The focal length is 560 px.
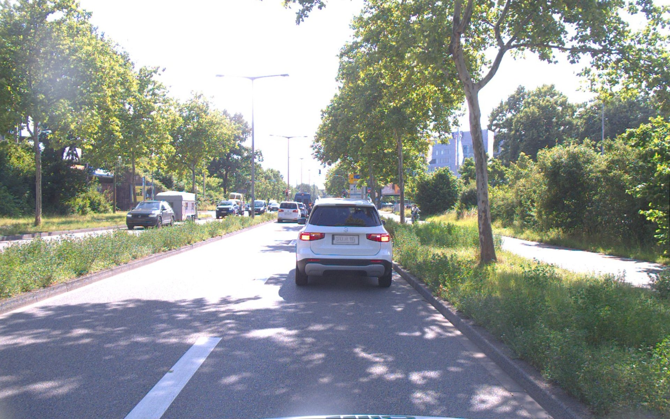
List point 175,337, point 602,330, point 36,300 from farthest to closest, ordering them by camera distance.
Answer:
1. point 36,300
2. point 175,337
3. point 602,330

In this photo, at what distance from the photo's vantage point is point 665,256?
52.6 feet

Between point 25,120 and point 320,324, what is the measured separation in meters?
25.2

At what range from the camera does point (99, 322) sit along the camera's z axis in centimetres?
709

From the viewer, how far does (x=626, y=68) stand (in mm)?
14216

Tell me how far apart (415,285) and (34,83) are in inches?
922

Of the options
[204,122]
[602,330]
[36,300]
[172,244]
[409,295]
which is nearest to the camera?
[602,330]

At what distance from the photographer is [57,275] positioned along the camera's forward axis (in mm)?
9391

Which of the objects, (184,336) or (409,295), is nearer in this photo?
(184,336)

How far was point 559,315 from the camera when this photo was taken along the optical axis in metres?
6.96

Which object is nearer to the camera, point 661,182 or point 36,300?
point 36,300

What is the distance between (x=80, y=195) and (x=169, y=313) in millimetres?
55413

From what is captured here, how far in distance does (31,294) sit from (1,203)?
39681 millimetres

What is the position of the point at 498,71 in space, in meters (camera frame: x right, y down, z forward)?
(3.88, -3.15, 13.84)

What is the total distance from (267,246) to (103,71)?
12678mm

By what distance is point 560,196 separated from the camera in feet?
78.9

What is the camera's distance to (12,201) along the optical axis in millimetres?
43761

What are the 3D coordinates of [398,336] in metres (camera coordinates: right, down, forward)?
(0.68, 1.46, 6.63)

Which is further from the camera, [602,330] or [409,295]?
[409,295]

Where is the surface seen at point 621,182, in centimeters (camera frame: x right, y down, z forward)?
(993, -80, 1990)

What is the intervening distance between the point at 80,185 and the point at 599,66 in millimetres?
50738

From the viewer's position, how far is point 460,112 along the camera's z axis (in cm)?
3044

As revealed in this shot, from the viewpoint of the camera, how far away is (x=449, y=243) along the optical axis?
19025 mm
